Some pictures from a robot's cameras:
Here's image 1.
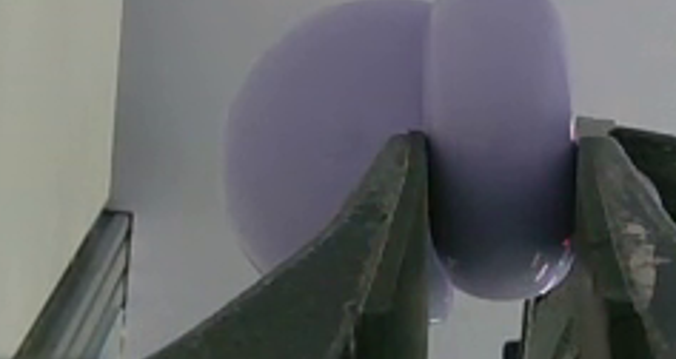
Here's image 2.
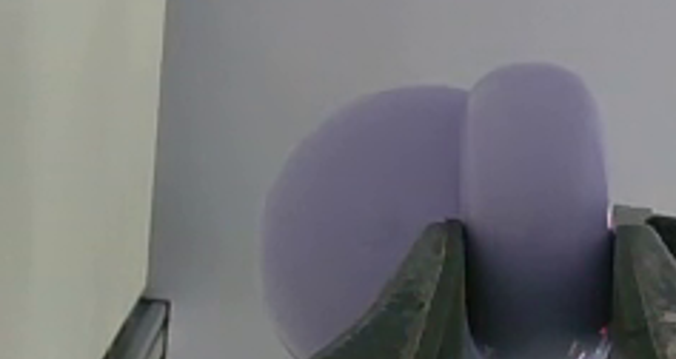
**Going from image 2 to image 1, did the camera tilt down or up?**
Down.

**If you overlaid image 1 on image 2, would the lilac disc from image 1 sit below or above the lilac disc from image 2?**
Above.

